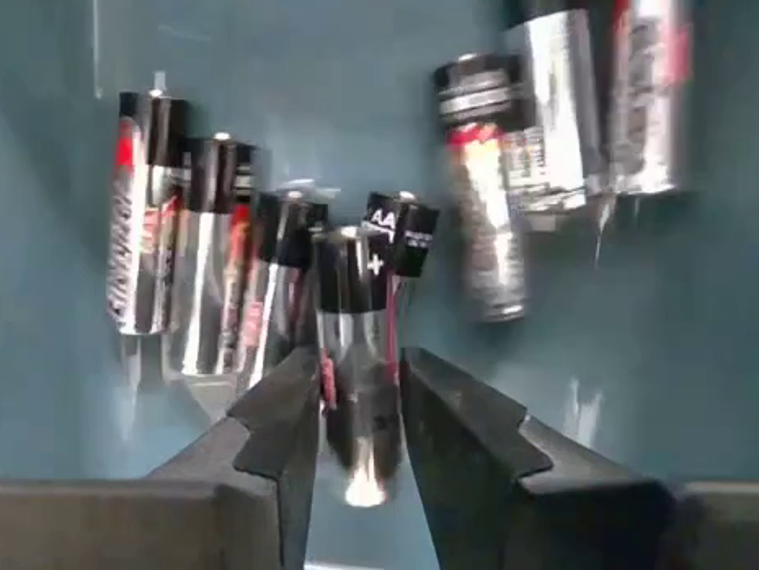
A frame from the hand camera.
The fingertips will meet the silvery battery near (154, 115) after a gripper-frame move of 0.04 meters to the left, 0.05 meters up and 0.01 meters forward.
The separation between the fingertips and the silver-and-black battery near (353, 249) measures 0.03 meters.
